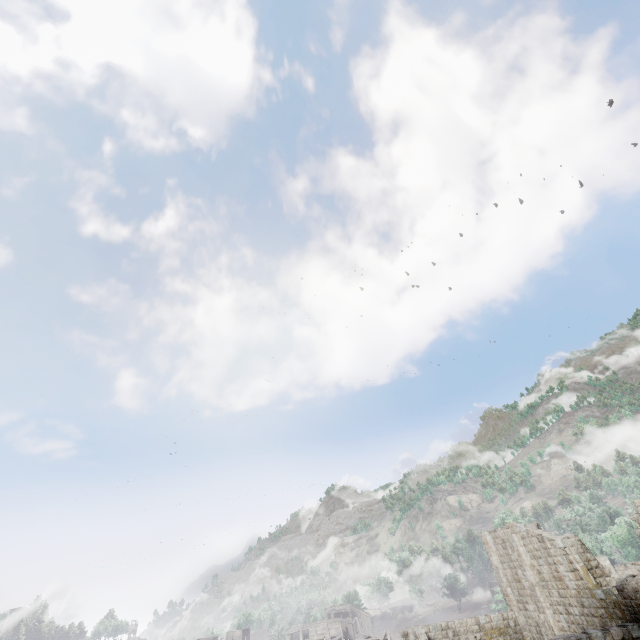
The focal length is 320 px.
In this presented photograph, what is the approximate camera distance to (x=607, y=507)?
76.5 meters

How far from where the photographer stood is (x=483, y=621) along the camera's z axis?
91.9 feet

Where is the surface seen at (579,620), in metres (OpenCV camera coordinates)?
(18.17, 21.04, 22.41)

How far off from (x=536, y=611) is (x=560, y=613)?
3161 millimetres

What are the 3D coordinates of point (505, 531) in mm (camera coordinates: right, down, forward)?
(17164, 19570, 29609)

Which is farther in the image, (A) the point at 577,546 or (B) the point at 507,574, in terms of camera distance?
(B) the point at 507,574

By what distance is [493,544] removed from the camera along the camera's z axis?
3148cm

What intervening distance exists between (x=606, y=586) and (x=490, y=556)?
11.0m

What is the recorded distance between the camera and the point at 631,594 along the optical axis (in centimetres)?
1852

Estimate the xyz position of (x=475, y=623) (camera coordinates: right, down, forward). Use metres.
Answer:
(13.57, 26.48, 27.92)

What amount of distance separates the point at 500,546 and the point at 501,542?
529 mm

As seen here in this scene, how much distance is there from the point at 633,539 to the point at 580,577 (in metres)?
50.3

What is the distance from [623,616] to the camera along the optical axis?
63.6 ft

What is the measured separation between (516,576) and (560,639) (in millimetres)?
13488

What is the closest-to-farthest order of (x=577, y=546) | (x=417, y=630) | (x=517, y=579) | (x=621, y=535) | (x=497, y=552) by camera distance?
(x=577, y=546) < (x=417, y=630) < (x=517, y=579) < (x=497, y=552) < (x=621, y=535)

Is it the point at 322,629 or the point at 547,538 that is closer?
the point at 547,538

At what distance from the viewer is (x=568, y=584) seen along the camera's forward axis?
23.2m

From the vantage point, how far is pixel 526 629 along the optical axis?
90.9ft

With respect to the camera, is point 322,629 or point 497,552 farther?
point 322,629

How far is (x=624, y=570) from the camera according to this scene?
101 feet

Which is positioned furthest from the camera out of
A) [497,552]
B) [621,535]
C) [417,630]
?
[621,535]

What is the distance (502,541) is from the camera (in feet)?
98.8

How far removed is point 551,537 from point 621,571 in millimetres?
14943
